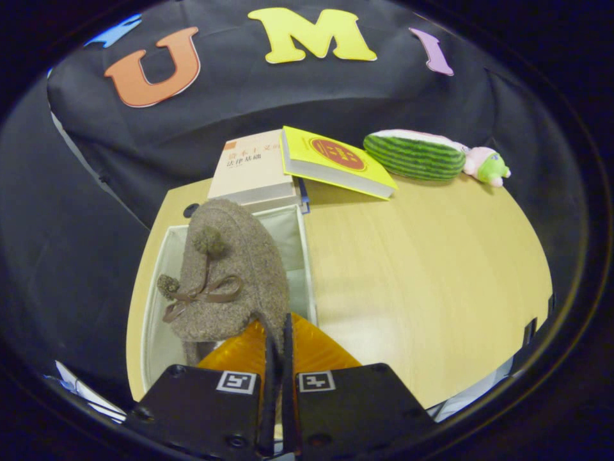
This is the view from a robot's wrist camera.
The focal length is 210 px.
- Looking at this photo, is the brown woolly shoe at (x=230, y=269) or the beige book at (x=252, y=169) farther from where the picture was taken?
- The beige book sits farther back.
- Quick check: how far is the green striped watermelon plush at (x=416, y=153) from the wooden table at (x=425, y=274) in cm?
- I get 31.1 centimetres.
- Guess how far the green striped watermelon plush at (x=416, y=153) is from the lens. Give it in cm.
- 40.8 centimetres, roughly.
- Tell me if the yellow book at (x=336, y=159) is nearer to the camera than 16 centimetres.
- no
